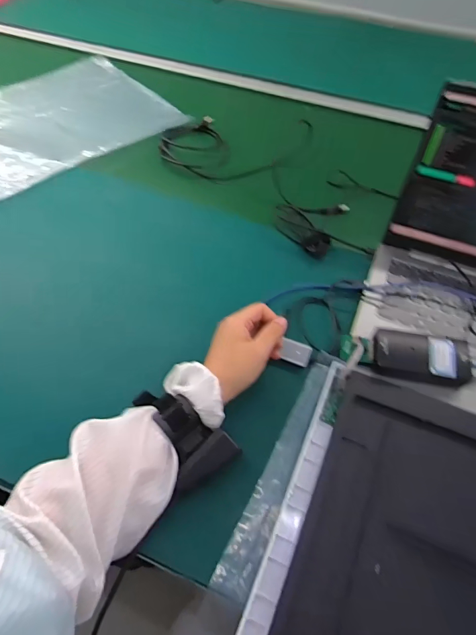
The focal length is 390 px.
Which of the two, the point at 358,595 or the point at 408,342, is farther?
the point at 408,342

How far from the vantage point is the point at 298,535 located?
1.188 feet

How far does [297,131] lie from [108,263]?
1.328ft

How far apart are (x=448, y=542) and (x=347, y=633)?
0.396 ft

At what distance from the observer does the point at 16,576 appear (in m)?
0.271

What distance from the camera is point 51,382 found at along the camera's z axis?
60.1cm

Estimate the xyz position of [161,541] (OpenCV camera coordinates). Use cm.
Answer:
(-7.4, 21.6, 37.6)

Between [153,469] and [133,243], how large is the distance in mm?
376

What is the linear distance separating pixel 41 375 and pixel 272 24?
119.5cm

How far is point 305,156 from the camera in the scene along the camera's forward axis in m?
0.683

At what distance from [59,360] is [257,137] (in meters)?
0.520

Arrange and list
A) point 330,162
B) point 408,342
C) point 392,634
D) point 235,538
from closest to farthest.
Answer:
1. point 392,634
2. point 235,538
3. point 408,342
4. point 330,162

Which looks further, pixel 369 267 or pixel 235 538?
pixel 369 267

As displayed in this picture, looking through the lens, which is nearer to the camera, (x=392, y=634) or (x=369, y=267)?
(x=392, y=634)

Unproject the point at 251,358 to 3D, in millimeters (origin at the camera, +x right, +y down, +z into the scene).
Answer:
(14, 43, 400)

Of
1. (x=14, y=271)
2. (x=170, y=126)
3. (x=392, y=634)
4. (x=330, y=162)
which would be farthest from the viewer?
(x=170, y=126)

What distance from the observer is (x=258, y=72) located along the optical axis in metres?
1.248

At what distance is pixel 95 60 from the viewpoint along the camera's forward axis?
90.3cm

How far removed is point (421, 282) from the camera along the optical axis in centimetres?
52.4

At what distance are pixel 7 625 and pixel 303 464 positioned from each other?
0.876 feet

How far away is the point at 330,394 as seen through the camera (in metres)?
0.445

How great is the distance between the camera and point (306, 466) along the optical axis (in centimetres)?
39.9

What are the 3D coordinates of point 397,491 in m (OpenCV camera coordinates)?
(0.157, 0.171, 0.376)
